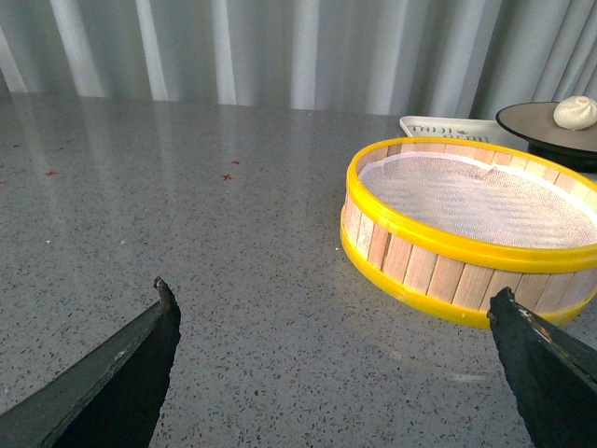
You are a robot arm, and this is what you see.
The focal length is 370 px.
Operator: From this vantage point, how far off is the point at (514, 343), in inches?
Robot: 3.5 inches
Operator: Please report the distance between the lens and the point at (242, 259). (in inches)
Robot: 12.7 inches
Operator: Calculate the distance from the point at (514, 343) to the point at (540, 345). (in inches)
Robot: 0.4 inches
